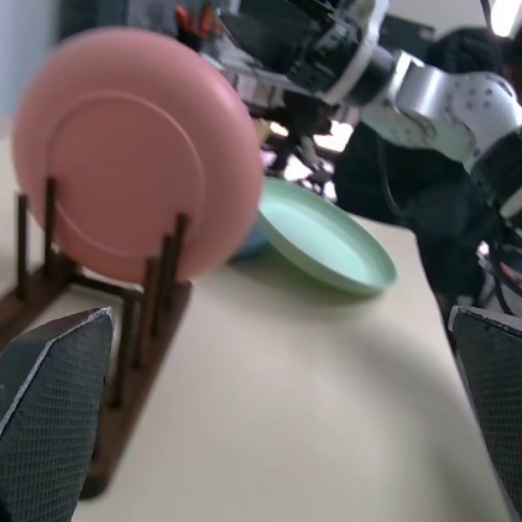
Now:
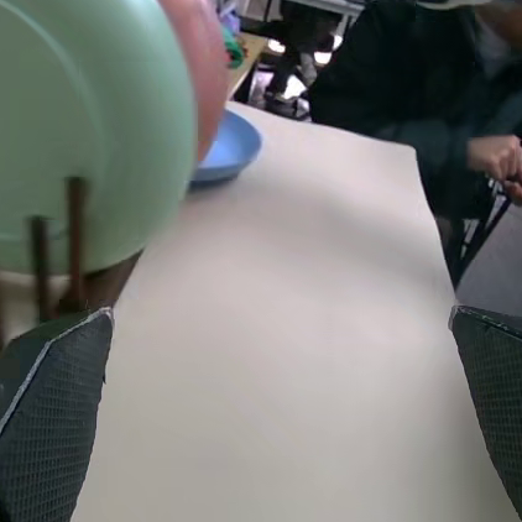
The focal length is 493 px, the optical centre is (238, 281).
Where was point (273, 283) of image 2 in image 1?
[291, 348]
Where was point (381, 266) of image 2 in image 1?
[385, 335]
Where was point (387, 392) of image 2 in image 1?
[395, 447]
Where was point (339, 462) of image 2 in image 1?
[355, 505]
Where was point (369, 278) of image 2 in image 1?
[375, 346]
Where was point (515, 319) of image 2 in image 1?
on the gripper
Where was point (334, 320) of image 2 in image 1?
[346, 382]
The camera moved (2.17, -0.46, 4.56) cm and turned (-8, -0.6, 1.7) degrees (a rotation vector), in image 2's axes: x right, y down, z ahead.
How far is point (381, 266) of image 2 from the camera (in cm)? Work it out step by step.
In image 1: (385, 335)
Lens distortion: small
Without the rotation = (385, 335) rotated by (8, 0.6, -1.7) degrees = (390, 262)
Disparity in x = 390 - 381 = 9 px, too small to triangulate
Depth ≈ 39.5 cm
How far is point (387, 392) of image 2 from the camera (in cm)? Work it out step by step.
In image 1: (395, 447)
Lens distortion: small
Without the rotation = (395, 447) rotated by (8, 0.6, -1.7) degrees = (399, 369)
Disparity in y = 369 - 392 = -23 px
Pixels from centre = 369 - 281 = 88 px
Depth = (focal length × move down - pixels from centre × move ahead) / disparity = (493 × (-0.46) - 88 × 4.56) / (-23) = (-226.78 - 401.28) / (-23) = -628.06 / (-23) = 27.3 cm
